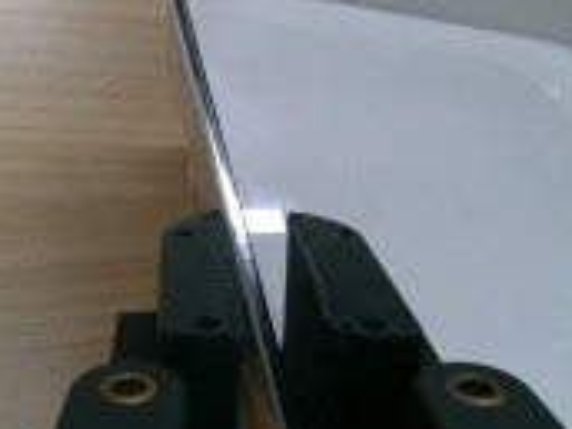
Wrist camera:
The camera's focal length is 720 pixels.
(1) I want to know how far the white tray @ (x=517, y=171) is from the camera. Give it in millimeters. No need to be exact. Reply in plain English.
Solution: From the lens, the white tray @ (x=517, y=171) is about 180mm away.
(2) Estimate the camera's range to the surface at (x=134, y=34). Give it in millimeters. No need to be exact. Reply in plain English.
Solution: The surface at (x=134, y=34) is at a depth of 192mm.
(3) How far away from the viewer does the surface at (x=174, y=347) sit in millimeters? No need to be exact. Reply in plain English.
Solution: The surface at (x=174, y=347) is at a depth of 73mm.
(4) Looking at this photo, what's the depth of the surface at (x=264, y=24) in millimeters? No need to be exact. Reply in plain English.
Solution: In camera coordinates, the surface at (x=264, y=24) has a depth of 166mm.
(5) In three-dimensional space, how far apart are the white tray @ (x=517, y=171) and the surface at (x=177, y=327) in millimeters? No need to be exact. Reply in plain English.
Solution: The surface at (x=177, y=327) lies at a distance from the white tray @ (x=517, y=171) of about 127mm.
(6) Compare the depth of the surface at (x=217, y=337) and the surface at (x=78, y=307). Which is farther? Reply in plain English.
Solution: Comparing the surface at (x=78, y=307) and the surface at (x=217, y=337), the more distant object is the surface at (x=78, y=307).
